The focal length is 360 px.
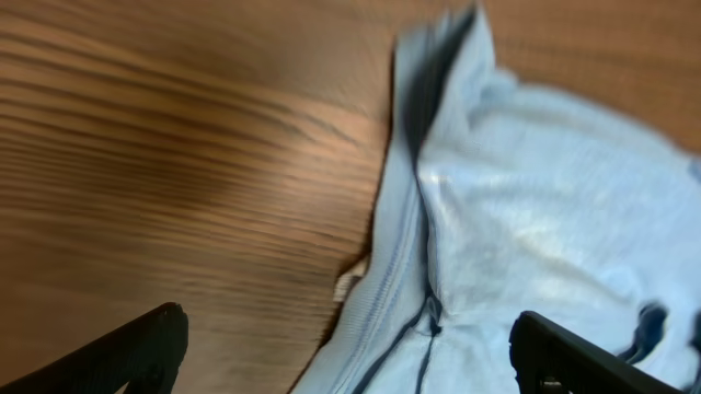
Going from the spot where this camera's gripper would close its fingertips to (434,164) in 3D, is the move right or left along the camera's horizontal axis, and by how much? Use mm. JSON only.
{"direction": "right", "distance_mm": 36}

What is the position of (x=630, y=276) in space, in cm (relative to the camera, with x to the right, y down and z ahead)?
(14.4, 4.1, 18.3)

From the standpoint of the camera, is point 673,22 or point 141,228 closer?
point 141,228

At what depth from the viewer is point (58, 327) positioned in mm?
139

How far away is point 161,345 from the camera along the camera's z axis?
0.083 meters

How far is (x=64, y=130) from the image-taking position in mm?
130

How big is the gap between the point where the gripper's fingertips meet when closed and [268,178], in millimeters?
77

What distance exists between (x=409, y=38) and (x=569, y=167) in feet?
0.301

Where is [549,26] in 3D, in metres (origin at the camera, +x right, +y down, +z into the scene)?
(0.095, -0.082, 0.169)

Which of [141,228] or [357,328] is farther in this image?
[357,328]

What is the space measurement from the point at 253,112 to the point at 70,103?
0.065 metres

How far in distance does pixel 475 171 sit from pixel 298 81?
85 millimetres

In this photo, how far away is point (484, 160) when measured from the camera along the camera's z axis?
0.150 meters

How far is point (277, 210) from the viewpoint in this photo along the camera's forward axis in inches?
6.01

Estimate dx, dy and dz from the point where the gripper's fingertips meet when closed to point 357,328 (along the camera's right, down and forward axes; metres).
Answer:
(0.003, 0.028, 0.071)

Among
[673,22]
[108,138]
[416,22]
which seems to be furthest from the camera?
[673,22]

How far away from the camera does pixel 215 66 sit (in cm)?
13.8

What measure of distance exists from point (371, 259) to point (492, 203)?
6.1cm

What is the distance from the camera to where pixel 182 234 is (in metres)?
0.145

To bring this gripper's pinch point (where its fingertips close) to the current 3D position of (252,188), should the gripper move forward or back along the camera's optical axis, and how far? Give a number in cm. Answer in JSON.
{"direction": "forward", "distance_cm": 5.3}

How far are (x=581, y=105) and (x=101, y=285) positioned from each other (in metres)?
0.213

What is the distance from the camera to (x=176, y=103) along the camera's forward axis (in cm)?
13.7

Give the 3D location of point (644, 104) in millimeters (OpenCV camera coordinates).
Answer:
(157, -50, 189)

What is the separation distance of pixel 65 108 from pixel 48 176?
26 millimetres

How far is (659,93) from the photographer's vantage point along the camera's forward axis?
191 mm

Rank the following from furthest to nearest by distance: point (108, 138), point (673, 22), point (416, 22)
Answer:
point (673, 22) > point (416, 22) > point (108, 138)
